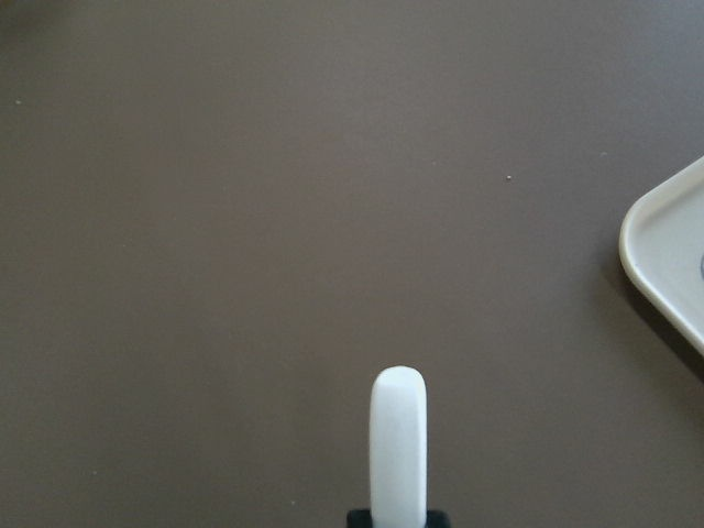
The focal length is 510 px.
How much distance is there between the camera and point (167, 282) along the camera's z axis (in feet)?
0.976

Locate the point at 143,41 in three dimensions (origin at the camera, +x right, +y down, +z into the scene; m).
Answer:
(-0.156, -0.165, 0.378)

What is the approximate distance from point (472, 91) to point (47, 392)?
30.1 cm

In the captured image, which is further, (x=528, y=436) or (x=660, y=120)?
(x=660, y=120)

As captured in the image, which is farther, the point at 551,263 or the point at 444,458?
the point at 551,263

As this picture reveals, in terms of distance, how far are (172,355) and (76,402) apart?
0.059 m

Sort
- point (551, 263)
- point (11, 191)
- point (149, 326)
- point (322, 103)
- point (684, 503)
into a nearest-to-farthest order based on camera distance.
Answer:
point (684, 503) → point (551, 263) → point (149, 326) → point (322, 103) → point (11, 191)

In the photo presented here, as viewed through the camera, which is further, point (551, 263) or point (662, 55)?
point (662, 55)

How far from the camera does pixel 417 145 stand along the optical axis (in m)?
0.300

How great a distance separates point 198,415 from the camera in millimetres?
264

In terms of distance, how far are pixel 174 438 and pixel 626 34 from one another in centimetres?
34.2

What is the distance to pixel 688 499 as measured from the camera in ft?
0.691

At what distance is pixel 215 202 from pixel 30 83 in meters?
0.202

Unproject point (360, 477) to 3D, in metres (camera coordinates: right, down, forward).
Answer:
(0.003, 0.101, 0.238)

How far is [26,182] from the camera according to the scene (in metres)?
0.348

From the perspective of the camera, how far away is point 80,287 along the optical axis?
0.307 metres

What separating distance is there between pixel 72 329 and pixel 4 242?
0.089m

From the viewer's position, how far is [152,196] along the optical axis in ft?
1.059

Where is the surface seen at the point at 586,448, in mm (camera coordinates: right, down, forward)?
(103, 82, 225)

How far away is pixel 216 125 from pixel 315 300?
14.3cm

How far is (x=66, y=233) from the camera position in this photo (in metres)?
0.325

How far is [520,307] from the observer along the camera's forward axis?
253mm

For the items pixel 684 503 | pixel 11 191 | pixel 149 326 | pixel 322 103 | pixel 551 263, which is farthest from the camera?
pixel 11 191
